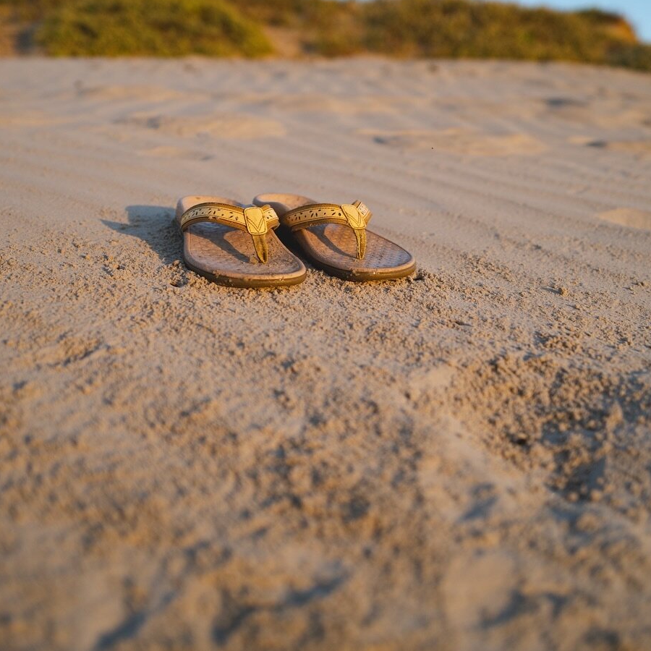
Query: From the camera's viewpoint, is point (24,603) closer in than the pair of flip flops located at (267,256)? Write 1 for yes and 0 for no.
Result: 1
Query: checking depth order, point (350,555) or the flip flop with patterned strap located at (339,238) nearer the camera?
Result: point (350,555)
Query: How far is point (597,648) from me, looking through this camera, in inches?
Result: 21 in
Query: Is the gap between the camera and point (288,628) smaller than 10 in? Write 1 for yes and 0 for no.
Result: 0
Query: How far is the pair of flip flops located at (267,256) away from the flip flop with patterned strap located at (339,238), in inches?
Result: 5 in
